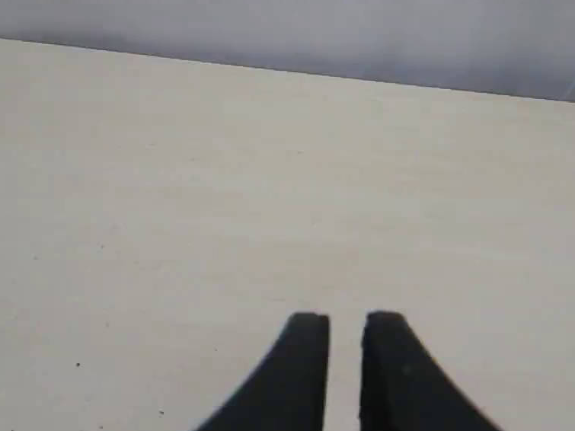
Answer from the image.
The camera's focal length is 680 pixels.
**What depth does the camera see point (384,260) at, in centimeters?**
43.5 cm

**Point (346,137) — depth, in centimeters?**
57.8 cm

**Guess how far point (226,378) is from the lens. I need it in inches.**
13.5 in

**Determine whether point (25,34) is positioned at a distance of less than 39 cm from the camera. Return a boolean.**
false

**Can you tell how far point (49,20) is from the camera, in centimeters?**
70.8 cm

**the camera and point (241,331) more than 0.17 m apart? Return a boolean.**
true

